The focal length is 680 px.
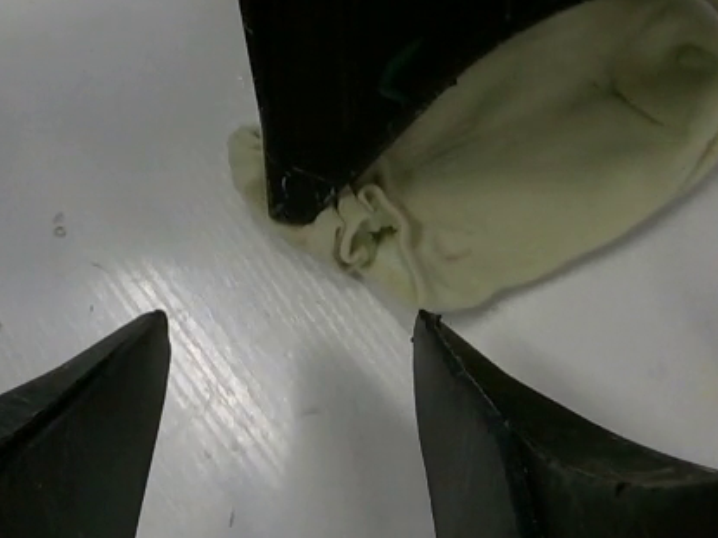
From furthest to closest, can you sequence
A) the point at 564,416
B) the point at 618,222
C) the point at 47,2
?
1. the point at 47,2
2. the point at 618,222
3. the point at 564,416

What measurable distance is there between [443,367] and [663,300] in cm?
11.2

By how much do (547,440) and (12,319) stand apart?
19.9cm

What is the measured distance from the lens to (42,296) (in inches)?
8.85

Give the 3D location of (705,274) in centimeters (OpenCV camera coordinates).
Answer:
(9.8, 0.1, 19.9)

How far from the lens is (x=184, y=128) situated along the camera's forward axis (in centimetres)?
23.1

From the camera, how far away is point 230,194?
0.732ft

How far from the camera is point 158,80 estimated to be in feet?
0.774

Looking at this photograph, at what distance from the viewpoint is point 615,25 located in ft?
0.673

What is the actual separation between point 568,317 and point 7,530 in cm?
16.3

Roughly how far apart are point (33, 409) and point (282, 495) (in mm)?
124

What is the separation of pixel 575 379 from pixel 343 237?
0.254 ft

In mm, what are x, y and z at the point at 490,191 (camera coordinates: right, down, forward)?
(39, -23, 206)

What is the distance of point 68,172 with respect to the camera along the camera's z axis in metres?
0.233

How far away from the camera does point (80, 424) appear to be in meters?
0.094

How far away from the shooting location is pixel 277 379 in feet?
0.685

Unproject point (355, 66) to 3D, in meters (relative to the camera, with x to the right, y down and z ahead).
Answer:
(-0.001, -0.050, 0.168)

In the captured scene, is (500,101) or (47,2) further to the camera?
(47,2)

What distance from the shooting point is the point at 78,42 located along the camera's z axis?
244 millimetres

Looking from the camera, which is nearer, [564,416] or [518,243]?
[564,416]

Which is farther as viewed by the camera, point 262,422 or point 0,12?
point 0,12

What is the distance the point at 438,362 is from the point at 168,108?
158 millimetres

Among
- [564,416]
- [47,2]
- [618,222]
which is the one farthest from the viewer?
[47,2]
